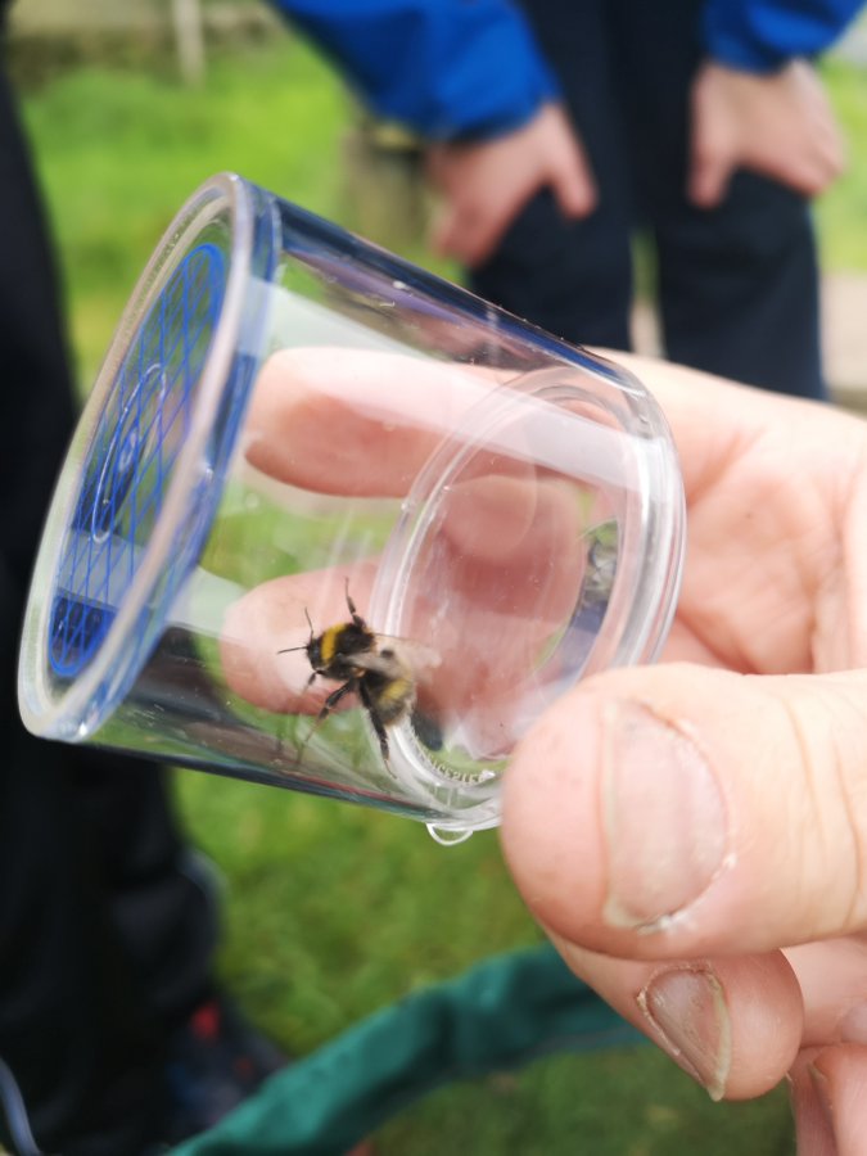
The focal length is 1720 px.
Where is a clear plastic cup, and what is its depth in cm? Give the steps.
Position in the image: (343, 524)
Edge pixels: (55, 504), (682, 545)
Apparent size = sqrt((682 - 55)^2 + (545 - 504)^2) = 628 px
Physical size: about 5.8 cm
Distance = focal length * physical size / apparent size = 1720 * 5.8 / 628 = 15.9 cm
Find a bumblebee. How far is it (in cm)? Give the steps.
Position in the image: (361, 672)
Edge pixels: (305, 610), (400, 719)
Apparent size = sqrt((400 - 305)^2 + (719 - 610)^2) = 145 px
Physical size: about 1.4 cm
Distance = focal length * physical size / apparent size = 1720 * 1.4 / 145 = 16.6 cm
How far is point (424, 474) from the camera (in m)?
0.167
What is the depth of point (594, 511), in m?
0.166
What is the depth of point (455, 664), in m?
0.166
